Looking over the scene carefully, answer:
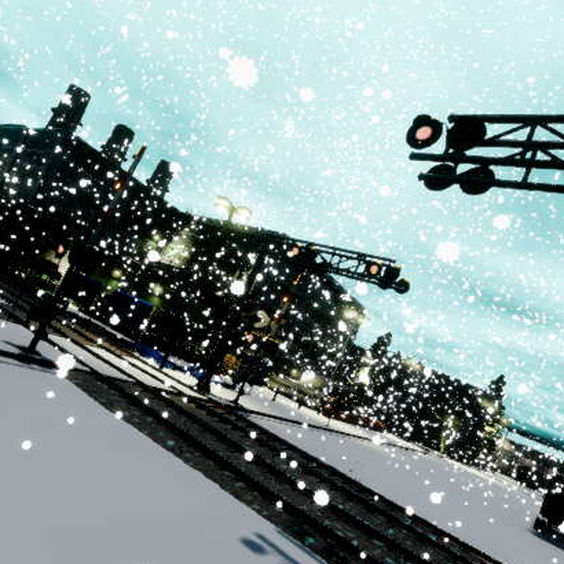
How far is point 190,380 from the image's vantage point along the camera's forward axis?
79.2 ft

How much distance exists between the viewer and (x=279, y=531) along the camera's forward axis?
28.4 ft

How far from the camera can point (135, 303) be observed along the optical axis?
27029mm

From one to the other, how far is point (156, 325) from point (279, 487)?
87.2 ft

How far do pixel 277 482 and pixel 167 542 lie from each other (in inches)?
236

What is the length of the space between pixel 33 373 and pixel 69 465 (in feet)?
19.8

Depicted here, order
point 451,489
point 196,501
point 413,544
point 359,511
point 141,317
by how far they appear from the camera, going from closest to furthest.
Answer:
1. point 196,501
2. point 413,544
3. point 359,511
4. point 141,317
5. point 451,489

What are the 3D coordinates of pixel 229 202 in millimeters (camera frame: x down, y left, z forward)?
(-4280, 2974, 24180)

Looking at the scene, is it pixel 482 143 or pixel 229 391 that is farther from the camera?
pixel 229 391

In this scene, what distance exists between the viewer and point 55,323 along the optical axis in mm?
23120

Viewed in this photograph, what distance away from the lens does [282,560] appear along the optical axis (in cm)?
739

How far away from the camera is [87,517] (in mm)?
5939

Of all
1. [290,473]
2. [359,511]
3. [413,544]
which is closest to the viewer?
[413,544]

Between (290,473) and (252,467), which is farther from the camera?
(290,473)

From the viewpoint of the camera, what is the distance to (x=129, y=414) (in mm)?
12103

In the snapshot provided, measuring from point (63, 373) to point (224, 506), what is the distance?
5.01 m

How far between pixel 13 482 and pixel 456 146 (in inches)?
364

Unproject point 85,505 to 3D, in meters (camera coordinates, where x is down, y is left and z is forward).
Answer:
(3.31, 2.91, 6.26)

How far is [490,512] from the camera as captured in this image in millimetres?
26368

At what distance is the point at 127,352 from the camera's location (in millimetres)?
23367

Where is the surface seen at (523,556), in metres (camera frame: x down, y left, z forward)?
(10.73, -9.35, 17.28)

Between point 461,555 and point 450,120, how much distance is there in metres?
11.8

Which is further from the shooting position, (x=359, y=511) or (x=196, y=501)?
(x=359, y=511)
